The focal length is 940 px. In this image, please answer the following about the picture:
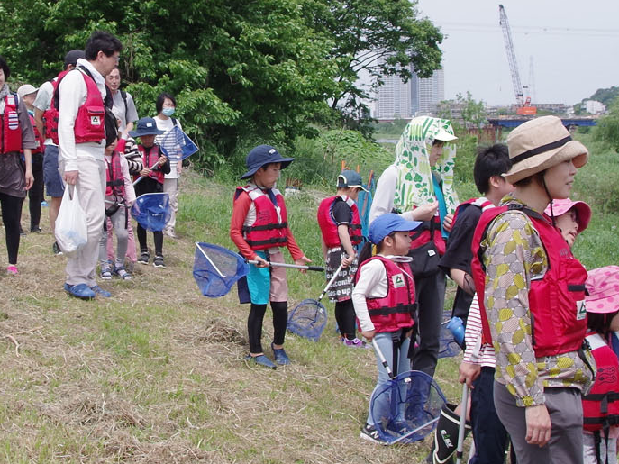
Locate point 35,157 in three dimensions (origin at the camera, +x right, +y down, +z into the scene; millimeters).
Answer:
(-3247, -884, 10764)

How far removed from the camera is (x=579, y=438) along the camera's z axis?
361 centimetres

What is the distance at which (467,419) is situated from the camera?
4.69 metres

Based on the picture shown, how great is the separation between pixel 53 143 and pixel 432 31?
39604mm

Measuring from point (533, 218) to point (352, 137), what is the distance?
2986 centimetres

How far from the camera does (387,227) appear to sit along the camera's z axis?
6369mm

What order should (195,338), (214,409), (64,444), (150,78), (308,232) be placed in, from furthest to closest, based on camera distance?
(150,78) > (308,232) > (195,338) > (214,409) > (64,444)

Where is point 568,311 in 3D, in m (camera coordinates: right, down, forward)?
(0.92, 0.28, 3.53)

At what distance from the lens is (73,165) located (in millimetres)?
7243

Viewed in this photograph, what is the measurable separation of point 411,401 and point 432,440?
28cm

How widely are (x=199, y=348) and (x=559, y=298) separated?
4.20m

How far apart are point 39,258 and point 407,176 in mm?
4352

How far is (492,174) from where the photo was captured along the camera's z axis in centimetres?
518

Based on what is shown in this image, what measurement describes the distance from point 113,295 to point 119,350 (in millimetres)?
1810

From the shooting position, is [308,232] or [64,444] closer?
[64,444]

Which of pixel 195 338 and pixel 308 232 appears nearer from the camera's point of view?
pixel 195 338

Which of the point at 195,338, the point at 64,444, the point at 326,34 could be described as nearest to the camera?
the point at 64,444

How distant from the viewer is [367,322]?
6045 mm

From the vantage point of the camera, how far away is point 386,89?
51436 mm

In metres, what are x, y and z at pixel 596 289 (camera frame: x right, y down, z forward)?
(1.20, 0.23, 4.16)

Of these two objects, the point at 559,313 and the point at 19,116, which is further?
the point at 19,116

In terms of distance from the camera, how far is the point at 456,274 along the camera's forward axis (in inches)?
216

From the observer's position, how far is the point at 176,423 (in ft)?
17.9
